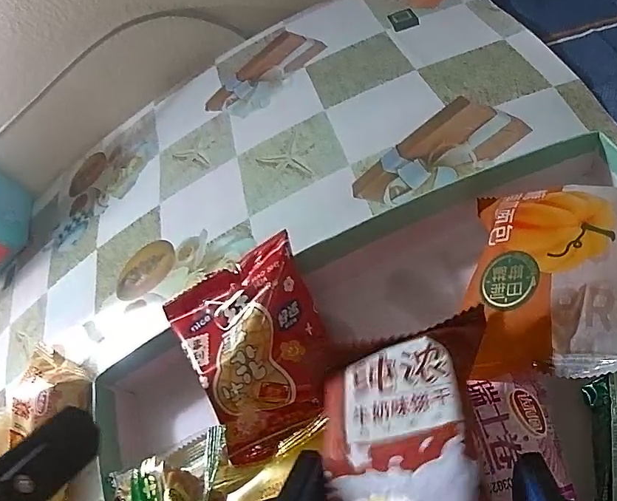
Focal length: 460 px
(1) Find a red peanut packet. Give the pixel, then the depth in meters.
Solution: (249, 354), 0.180 m
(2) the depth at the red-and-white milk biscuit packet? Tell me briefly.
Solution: The camera is separated from the red-and-white milk biscuit packet by 0.093 m.
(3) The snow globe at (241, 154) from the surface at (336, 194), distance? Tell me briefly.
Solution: I don't see a snow globe.
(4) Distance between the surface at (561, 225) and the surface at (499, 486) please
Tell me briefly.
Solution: The Euclidean distance from the surface at (561, 225) to the surface at (499, 486) measures 0.088 m.
